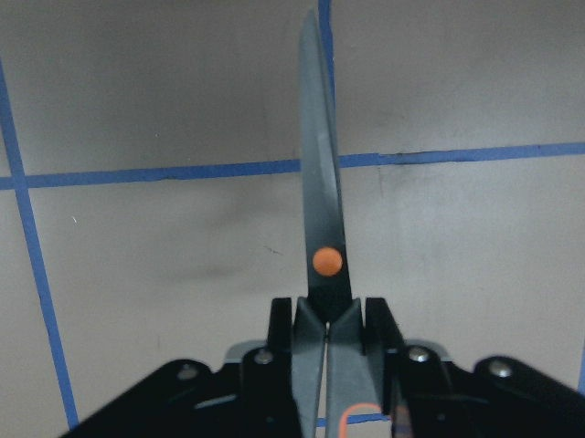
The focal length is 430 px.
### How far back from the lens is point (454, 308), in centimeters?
about 37.6 centimeters

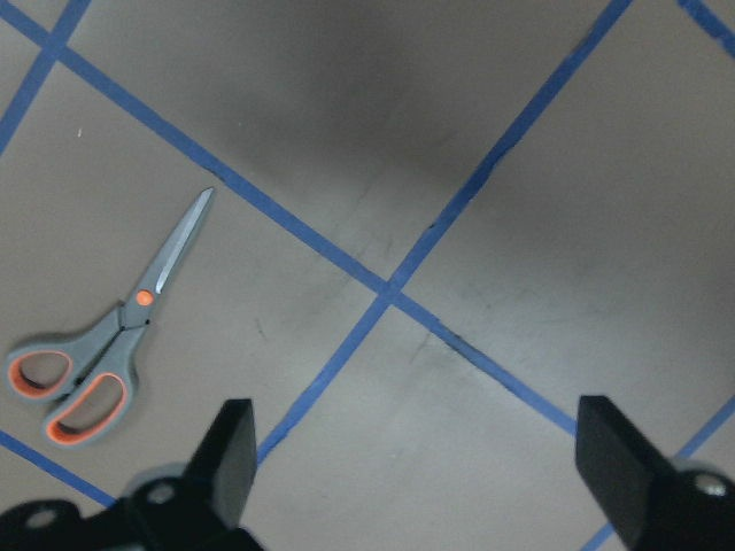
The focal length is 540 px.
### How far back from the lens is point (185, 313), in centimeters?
about 34.2 centimeters

